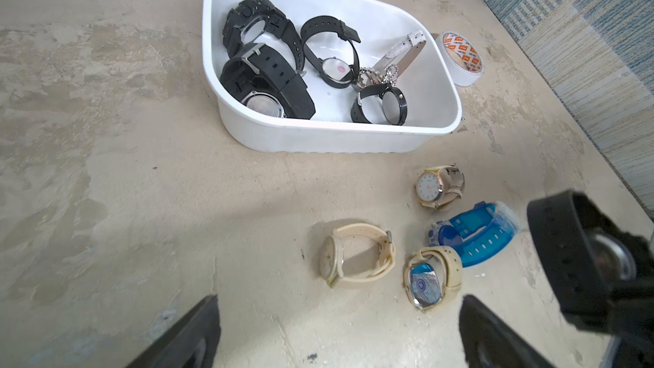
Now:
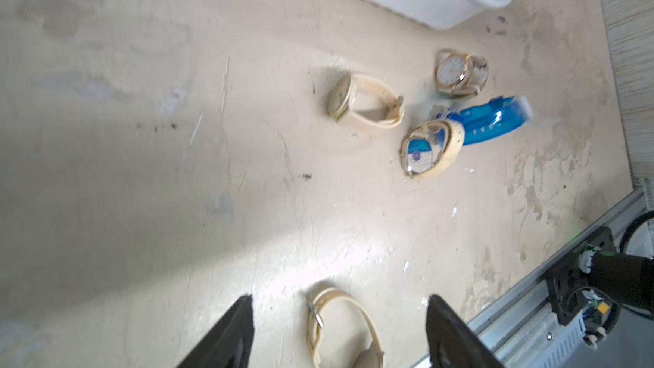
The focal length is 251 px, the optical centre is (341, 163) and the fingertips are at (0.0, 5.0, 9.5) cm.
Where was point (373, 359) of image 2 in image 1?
out of view
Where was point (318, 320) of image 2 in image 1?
out of view
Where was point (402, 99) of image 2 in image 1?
[390, 233]
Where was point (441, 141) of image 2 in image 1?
[440, 269]
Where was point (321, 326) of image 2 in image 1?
out of view
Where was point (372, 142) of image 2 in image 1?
[373, 286]
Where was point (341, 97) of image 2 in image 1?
[330, 261]
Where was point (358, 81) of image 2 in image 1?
[344, 231]
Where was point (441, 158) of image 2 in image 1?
[446, 291]
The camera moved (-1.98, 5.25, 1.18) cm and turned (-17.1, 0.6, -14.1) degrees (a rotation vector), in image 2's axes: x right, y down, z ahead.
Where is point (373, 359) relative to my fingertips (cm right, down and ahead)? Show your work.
Match in image 1: out of view, so can't triangulate
Estimated depth ~ 19.3 cm
Right of the camera ~ 2.5 cm
Down from the camera ~ 14.2 cm
From the fingertips = (right, down, depth) - fingertips = (2.5, 14.2, 19.3) - (0.0, 5.0, 9.5) = (2.5, 9.2, 9.8) cm
Between the fingers? no
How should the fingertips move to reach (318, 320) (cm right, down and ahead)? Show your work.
Match in image 1: out of view, so can't triangulate
Estimated depth ~ 17.4 cm
Right of the camera ~ -1.6 cm
Down from the camera ~ 10.2 cm
From the fingertips = (right, down, depth) - fingertips = (-1.6, 10.2, 17.4) - (0.0, 5.0, 9.5) = (-1.6, 5.2, 7.9) cm
Between the fingers? no
